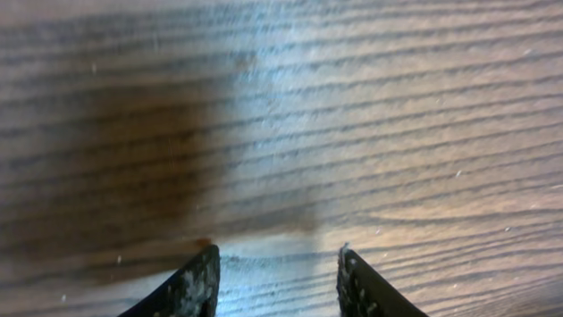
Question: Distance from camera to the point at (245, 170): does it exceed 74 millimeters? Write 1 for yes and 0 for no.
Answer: 1

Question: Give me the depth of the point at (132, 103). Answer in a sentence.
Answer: The photo places the point at (132, 103) at a depth of 86 millimeters.

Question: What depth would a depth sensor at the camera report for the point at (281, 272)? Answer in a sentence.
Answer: Seen from the camera, the point at (281, 272) lies at a depth of 110 millimeters.

